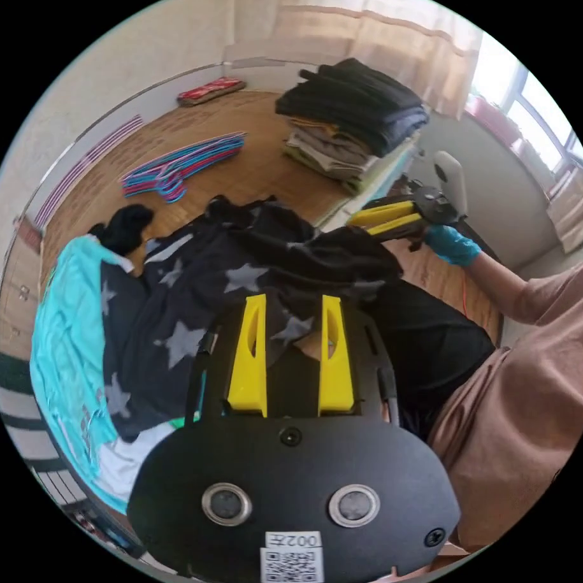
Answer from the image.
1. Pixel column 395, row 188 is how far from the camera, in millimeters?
1260 mm
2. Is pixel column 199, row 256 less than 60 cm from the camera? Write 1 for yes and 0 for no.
1
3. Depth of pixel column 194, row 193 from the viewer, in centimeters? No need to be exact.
45 cm
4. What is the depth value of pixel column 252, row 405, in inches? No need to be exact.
2 in
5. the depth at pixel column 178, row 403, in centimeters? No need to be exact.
22 cm
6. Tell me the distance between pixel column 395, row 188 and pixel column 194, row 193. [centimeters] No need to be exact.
156 cm
